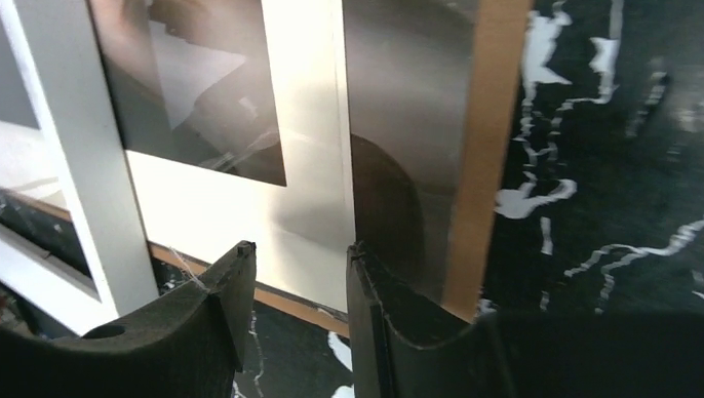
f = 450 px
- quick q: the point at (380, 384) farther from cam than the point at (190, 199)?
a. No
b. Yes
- a.
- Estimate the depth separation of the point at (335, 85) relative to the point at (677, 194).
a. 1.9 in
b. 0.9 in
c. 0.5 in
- b.
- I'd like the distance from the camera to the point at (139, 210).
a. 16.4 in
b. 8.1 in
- b.
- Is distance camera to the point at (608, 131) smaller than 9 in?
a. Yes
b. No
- a.
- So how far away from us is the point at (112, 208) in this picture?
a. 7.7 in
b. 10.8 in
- a.
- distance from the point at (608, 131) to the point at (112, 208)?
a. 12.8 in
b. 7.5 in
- b.
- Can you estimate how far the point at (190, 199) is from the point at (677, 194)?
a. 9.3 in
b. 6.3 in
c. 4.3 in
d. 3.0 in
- b.
